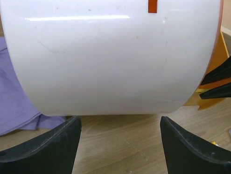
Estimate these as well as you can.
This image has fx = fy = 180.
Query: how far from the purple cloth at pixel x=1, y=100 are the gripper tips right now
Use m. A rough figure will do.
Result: 0.24 m
